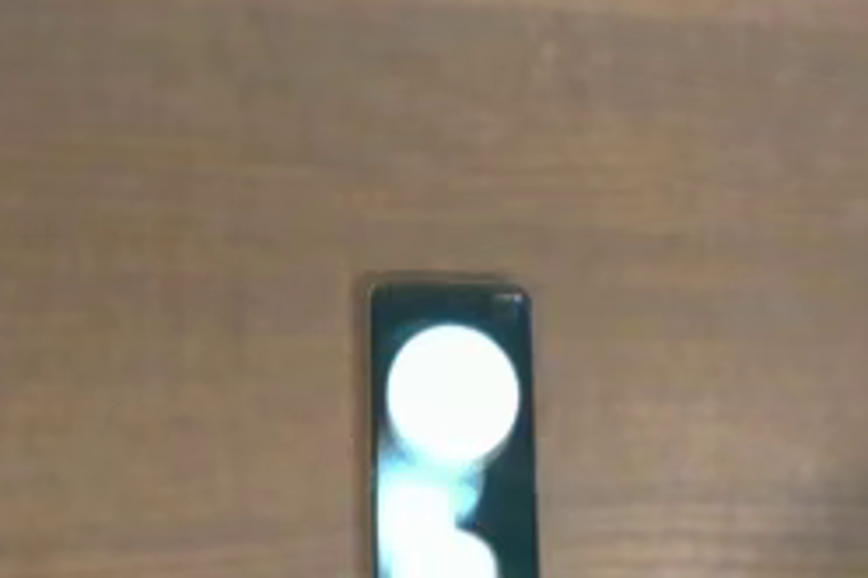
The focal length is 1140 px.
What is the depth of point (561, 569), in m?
0.482
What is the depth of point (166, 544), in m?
0.452
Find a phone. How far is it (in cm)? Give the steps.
Pixel: (449, 327)
Endpoints: (374, 480), (535, 475)
Apparent size = √((535 - 374)² + (480 - 475)²) = 161 px
True size ≈ 6.8 cm
Depth = focal length · true size / apparent size = 1140 · 6.8 / 161 = 48.1 cm
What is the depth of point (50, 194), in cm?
47.0
